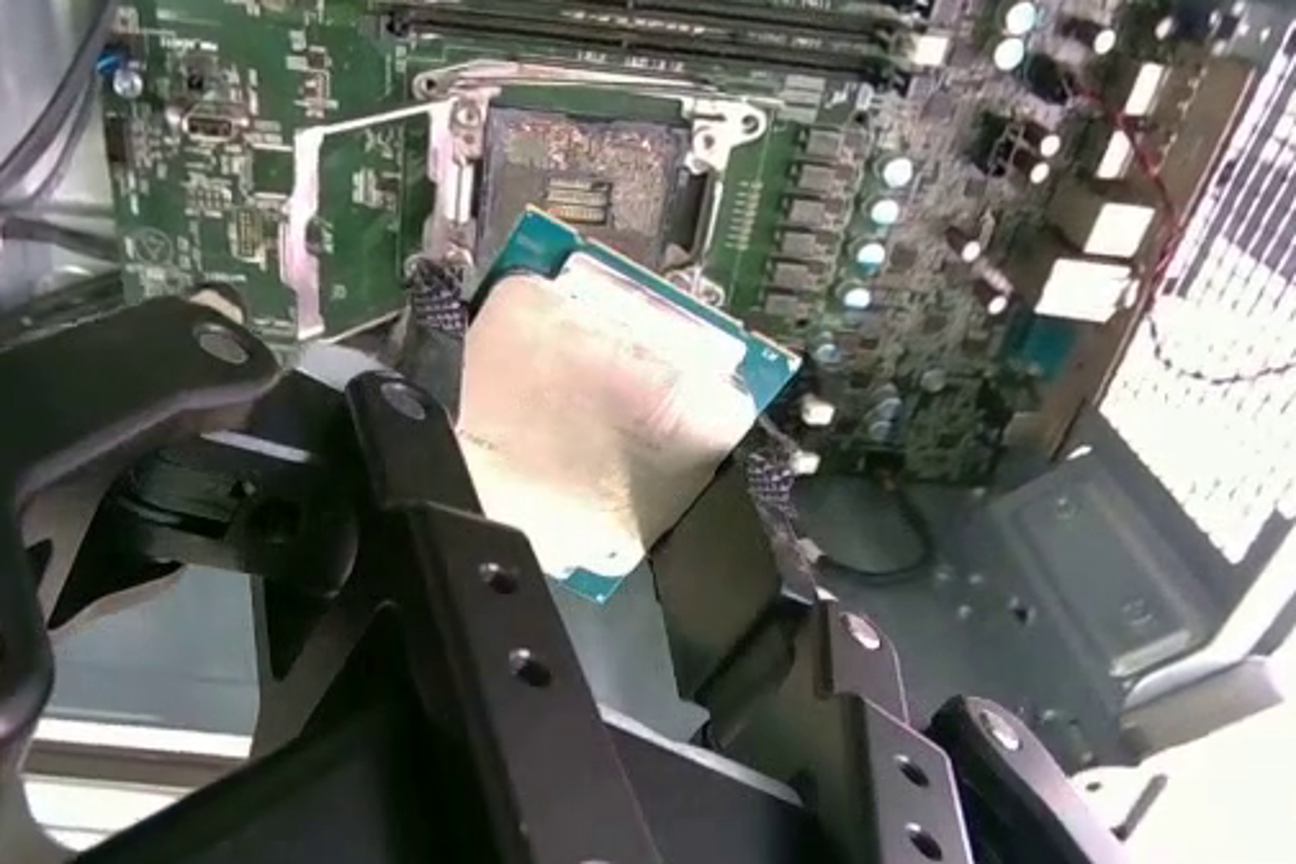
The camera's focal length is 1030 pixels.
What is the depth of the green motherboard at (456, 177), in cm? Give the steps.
Actual size ≈ 27.6 cm
Edge pixels: (117, 177), (1047, 177)
Apparent size = 1047 − 117 = 930 px
Depth = focal length × actual size / apparent size = 1030 × 27.6 / 930 = 30.6 cm
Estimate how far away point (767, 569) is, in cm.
13.1
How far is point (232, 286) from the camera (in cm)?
33.2
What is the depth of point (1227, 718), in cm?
23.1
